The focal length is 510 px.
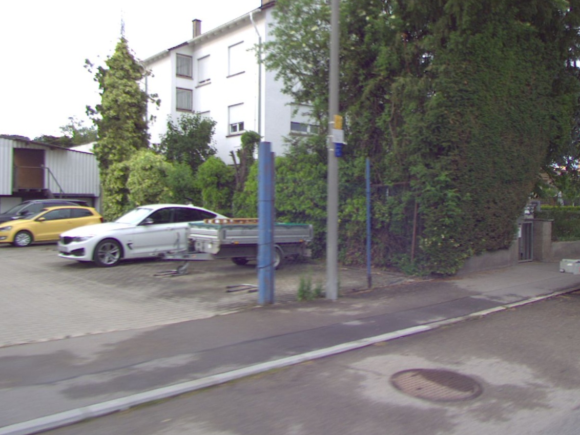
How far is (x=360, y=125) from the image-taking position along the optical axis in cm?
1211

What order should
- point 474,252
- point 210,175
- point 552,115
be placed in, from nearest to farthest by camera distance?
1. point 474,252
2. point 552,115
3. point 210,175

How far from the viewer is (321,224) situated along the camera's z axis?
13.2m

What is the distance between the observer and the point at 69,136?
45.3m

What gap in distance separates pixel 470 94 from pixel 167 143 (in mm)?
15481

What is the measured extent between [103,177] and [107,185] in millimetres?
480

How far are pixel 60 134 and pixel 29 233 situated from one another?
3216 centimetres

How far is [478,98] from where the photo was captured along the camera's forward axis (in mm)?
9661

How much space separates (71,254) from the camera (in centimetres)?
1229

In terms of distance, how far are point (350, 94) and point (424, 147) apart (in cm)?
256

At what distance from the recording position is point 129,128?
75.6 ft

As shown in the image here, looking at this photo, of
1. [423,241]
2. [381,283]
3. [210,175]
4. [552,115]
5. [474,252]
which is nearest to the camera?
[381,283]

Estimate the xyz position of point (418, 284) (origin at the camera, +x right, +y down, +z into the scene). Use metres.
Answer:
(2.32, 1.15, 9.14)

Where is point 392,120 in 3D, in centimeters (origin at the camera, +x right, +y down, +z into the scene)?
(238, -216, 1166)

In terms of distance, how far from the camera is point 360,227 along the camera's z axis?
12132 mm

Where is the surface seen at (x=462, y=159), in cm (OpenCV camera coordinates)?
(335, -109, 972)

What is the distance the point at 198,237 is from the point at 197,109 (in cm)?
1635

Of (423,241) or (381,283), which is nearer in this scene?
(381,283)

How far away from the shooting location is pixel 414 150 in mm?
10377

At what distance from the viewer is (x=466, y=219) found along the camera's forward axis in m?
10.2

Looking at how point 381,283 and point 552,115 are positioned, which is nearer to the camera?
point 381,283

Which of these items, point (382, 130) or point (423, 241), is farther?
point (382, 130)

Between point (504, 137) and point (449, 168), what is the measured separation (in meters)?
1.68
